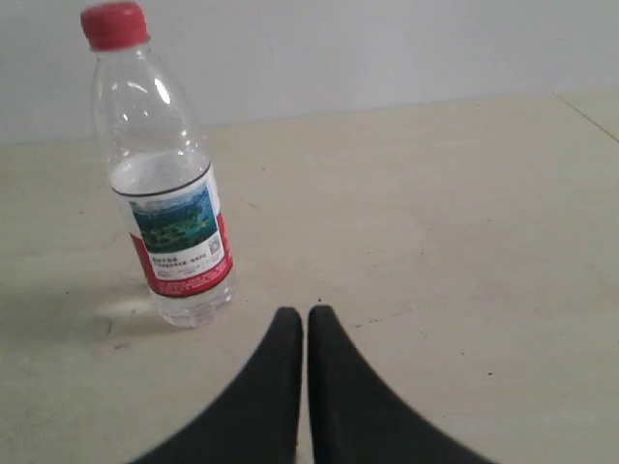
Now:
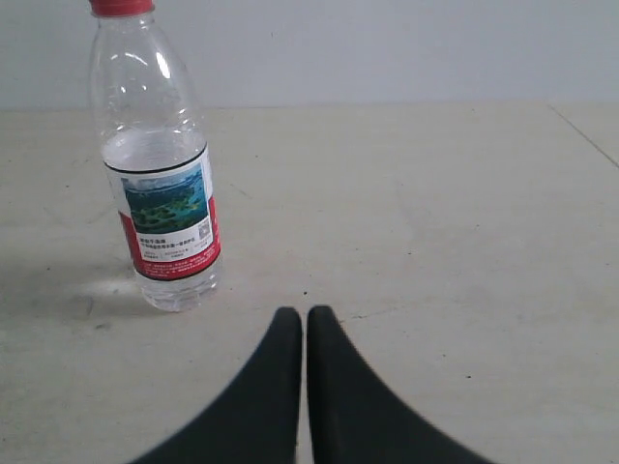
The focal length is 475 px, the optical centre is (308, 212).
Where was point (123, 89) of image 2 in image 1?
[125, 117]
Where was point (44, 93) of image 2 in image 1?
[53, 122]
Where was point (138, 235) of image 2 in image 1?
[150, 255]
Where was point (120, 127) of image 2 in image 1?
[126, 153]
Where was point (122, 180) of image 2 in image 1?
[130, 203]
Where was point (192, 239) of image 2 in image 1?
[204, 255]
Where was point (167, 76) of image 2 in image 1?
[167, 101]
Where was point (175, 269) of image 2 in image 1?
[189, 285]
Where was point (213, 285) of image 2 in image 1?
[227, 299]
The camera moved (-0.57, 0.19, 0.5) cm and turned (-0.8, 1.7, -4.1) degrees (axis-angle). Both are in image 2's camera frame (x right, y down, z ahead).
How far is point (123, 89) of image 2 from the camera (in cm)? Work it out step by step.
Same point in image 1: (125, 117)
Lens distortion: small
Corrected for the turn = (125, 117) rotated by (0.8, -1.7, 4.1) degrees = (116, 95)
Disparity in x = 116 - 123 = -7 px, too small to triangulate
Depth ~ 26.8 cm
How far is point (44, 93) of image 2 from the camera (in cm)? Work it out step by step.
Same point in image 1: (53, 122)
Lens distortion: small
Corrected for the turn = (53, 122) rotated by (0.8, -1.7, 4.1) degrees = (41, 95)
Disparity in x = 41 - 44 = -3 px, too small to triangulate
Depth ~ 64.2 cm
